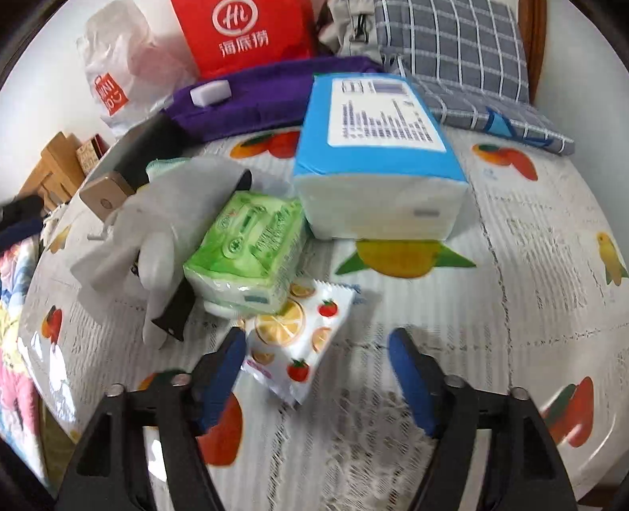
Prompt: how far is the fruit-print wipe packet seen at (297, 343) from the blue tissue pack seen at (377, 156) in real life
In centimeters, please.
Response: 10 cm

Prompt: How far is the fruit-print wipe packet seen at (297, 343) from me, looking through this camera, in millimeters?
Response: 113 mm

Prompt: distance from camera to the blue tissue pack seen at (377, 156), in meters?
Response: 0.11 m

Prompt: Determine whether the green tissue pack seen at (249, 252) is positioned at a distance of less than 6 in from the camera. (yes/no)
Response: yes

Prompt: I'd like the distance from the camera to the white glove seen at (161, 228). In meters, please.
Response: 0.11 m

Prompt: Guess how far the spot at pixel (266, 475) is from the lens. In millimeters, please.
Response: 86 mm

